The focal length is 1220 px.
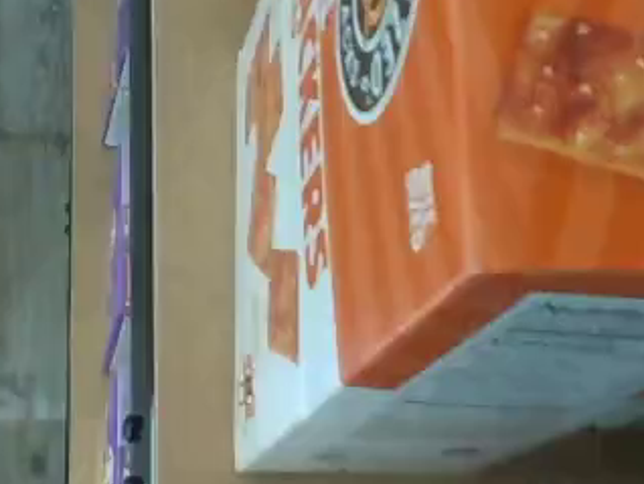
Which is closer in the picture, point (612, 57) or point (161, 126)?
point (612, 57)

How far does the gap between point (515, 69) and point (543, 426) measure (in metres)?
0.124

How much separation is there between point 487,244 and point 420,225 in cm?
2.3

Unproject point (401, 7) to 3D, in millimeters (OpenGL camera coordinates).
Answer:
(14, 40, -207)

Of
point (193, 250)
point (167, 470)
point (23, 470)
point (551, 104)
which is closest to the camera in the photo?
point (551, 104)

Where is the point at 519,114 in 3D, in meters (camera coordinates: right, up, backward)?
(0.029, 0.019, -0.179)

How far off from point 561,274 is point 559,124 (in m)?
0.023

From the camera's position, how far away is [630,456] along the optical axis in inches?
15.16

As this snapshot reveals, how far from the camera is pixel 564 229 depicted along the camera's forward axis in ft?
0.568

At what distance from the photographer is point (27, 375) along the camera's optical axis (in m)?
1.067

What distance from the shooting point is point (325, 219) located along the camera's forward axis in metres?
0.256

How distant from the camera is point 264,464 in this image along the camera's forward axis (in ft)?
1.131

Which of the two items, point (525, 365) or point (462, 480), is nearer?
point (525, 365)

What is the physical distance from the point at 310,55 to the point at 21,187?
0.886 m

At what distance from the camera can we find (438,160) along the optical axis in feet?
0.611

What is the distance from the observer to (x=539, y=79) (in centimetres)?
18.1

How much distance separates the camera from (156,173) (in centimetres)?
38.7

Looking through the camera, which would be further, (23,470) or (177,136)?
(23,470)

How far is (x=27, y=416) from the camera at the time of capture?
3.467 ft

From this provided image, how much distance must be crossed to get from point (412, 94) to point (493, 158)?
29 millimetres

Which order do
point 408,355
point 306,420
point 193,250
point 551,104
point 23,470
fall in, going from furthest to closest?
1. point 23,470
2. point 193,250
3. point 306,420
4. point 408,355
5. point 551,104

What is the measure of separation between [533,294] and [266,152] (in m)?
0.155

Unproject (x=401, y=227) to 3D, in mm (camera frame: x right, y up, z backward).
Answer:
(13, 2, -203)
